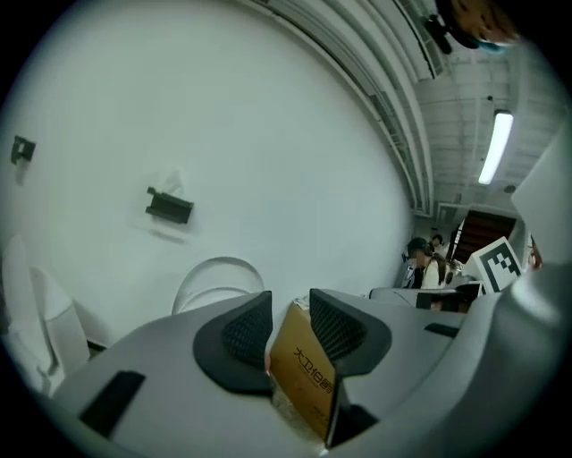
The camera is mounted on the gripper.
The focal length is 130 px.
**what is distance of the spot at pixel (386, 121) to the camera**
107.9 centimetres

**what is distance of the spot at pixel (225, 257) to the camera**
43.6 centimetres

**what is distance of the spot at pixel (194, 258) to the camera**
52.0 centimetres

